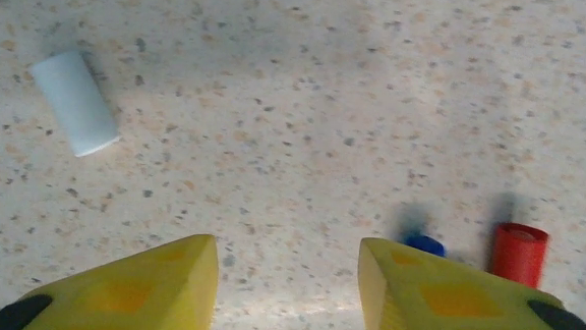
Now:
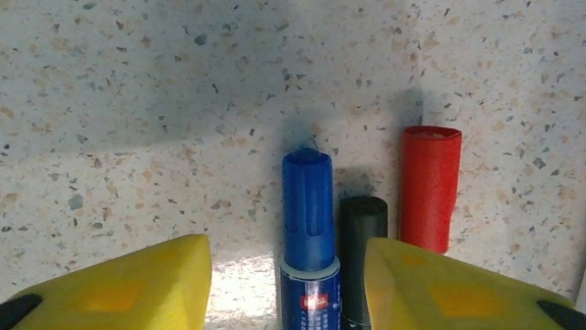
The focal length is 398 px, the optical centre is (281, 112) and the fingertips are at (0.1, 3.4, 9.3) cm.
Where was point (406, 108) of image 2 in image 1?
[500, 207]
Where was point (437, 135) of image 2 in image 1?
[528, 235]
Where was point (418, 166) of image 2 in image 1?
[507, 257]
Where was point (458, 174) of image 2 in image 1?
[541, 268]
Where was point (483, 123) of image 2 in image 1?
[561, 225]
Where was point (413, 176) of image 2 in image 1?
[506, 266]
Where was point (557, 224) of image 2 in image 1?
out of view
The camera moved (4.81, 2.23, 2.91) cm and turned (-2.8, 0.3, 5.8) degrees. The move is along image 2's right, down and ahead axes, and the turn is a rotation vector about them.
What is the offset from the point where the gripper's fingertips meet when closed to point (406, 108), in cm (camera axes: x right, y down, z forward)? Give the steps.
In image 1: (500, 207)
Lens distortion: small
With the camera's turn undone = (500, 207) rotated by (2.8, -0.3, -5.8) degrees = (503, 164)
Disparity in x = 503 − 406 = 97 px
Pixels from centre = 503 − 281 = 222 px
Depth = (focal length × move right − pixels from centre × move ahead) / disparity = (398 × 4.81 − 222 × 2.91) / 97 = (1914.38 − 646.02) / 97 = 1268.36 / 97 = 13.1 cm
Right of the camera = (x − centre x) × depth / focal length = (406 − 281) × 13.1 / 398 = 4.1 cm
Down from the camera = (y − centre y) × depth / focal length = (108 − 112) × 13.1 / 398 = -0.1 cm
From the fingertips = (right, down, depth) − fingertips = (4.1, -0.1, 13.1) − (0.1, 3.4, 9.3) = (4.0, -3.5, 3.8) cm
Between the fingers? no
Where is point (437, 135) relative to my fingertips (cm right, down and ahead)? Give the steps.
In image 1: (528, 235)
Lens distortion: small
With the camera's turn undone = (528, 235) rotated by (2.8, -0.3, -5.8) degrees = (532, 189)
Disparity in x = 532 − 437 = 95 px
Pixels from centre = 532 − 281 = 251 px
Depth = (focal length × move right − pixels from centre × move ahead) / disparity = (398 × 4.81 − 251 × 2.91) / 95 = (1914.38 − 730.41) / 95 = 1183.97 / 95 = 12.5 cm
Right of the camera = (x − centre x) × depth / focal length = (437 − 281) × 12.5 / 398 = 4.9 cm
Down from the camera = (y − centre y) × depth / focal length = (135 − 112) × 12.5 / 398 = 0.7 cm
From the fingertips = (right, down, depth) − fingertips = (4.9, 0.7, 12.5) − (0.1, 3.4, 9.3) = (4.8, -2.7, 3.2) cm
Between the fingers? no
